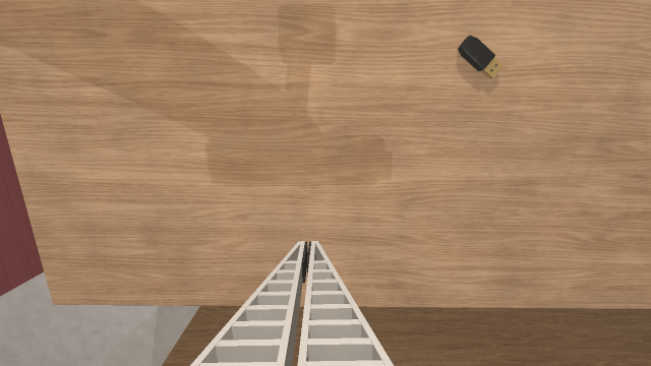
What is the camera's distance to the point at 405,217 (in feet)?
0.858

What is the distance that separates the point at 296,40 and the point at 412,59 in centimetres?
10.0

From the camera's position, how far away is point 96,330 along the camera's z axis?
1.219m

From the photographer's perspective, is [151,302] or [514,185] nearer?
[514,185]

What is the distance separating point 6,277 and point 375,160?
0.457 metres

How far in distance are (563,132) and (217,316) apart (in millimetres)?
704

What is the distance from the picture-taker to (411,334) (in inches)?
22.72

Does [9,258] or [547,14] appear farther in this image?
[9,258]

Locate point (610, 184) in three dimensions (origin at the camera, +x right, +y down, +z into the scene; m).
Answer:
(0.276, 0.001, 0.255)

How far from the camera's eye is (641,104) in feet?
0.778

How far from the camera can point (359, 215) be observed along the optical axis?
0.855ft

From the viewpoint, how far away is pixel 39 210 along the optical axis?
0.843 ft

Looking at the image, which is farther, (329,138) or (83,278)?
(83,278)

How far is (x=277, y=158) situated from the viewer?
0.808 feet

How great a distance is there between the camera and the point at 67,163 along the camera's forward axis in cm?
24.6

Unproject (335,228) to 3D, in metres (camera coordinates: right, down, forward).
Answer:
(0.010, 0.045, 0.264)

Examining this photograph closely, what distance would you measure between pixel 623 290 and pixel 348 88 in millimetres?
363

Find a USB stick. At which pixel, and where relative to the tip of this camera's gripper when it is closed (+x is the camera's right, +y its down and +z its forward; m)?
(479, 56), offset (0.136, -0.142, 0.072)
